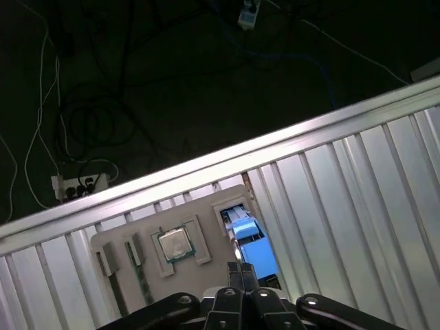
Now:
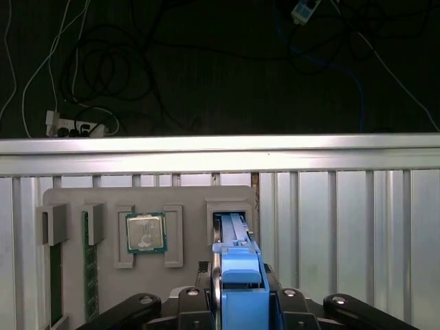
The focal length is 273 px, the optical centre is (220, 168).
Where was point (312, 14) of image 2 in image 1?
[256, 17]
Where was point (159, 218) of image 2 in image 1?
[182, 229]
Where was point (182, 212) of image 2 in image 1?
[197, 219]
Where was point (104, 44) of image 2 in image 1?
[83, 102]
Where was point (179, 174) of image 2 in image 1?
[187, 192]
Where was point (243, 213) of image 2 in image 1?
[242, 204]
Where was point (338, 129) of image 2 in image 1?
[314, 109]
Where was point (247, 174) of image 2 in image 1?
[238, 176]
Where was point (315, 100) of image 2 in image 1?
[284, 90]
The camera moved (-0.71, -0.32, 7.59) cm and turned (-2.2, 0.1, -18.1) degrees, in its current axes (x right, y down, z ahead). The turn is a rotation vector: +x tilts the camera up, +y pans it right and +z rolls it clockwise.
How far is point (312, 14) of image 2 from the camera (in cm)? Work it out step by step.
Match in image 1: (256, 17)
Lens distortion: small
Without the rotation = (256, 17) rotated by (2.2, -0.1, 18.1) degrees = (304, 22)
Disparity in x = 304 - 312 = -8 px, too small to triangulate
Depth ≈ 111.3 cm
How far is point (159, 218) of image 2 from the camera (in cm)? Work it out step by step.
Match in image 1: (182, 229)
Lens distortion: small
Without the rotation = (182, 229) rotated by (2.2, -0.1, 18.1) degrees = (166, 204)
Disparity in y = 204 - 218 = -14 px
Pixels from centre = 204 - 168 = 36 px
Depth = (focal length * move down - pixels from centre * move ahead) / disparity = (273 * (-0.32) - 36 * 7.59) / (-14) = (-87.36 - 273.24) / (-14) = -360.6 / (-14) = 25.8 cm
